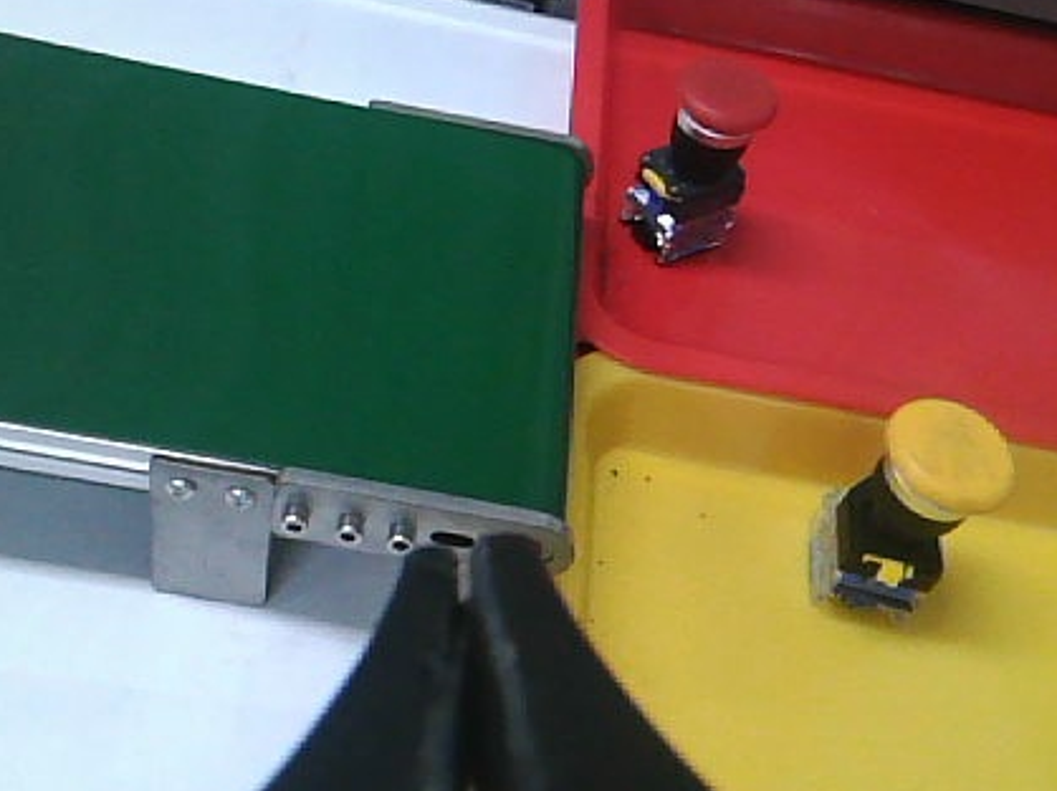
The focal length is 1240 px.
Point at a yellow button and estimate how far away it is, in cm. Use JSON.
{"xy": [947, 458], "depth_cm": 35.6}
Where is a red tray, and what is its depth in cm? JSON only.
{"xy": [1020, 223], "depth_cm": 54.8}
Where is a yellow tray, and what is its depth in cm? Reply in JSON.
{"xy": [1043, 754], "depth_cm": 38.3}
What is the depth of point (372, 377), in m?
0.353
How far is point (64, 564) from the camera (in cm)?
37.7
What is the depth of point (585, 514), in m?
0.408
